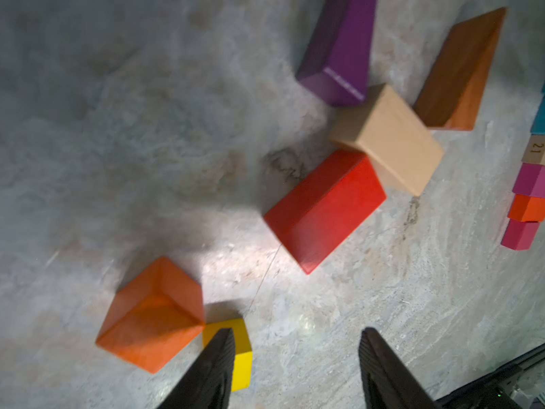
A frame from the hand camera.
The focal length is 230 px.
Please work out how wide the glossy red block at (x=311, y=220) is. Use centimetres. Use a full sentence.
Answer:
The span of the glossy red block at (x=311, y=220) from edge to edge is 3.7 centimetres.
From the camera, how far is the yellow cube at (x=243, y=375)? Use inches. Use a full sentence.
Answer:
The yellow cube at (x=243, y=375) sits 5.0 inches from the camera.
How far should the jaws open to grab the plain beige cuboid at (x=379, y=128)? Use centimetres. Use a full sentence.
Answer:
The plain beige cuboid at (x=379, y=128) has a width of 3.2 centimetres.
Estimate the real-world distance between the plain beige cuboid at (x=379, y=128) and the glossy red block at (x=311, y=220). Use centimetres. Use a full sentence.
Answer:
The glossy red block at (x=311, y=220) lies at a distance from the plain beige cuboid at (x=379, y=128) of about 5.3 centimetres.
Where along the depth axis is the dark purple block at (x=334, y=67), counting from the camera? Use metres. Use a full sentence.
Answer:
The dark purple block at (x=334, y=67) sits 0.093 metres from the camera.
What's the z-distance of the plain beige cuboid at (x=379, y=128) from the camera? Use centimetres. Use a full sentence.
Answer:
In camera coordinates, the plain beige cuboid at (x=379, y=128) has a depth of 11.1 centimetres.
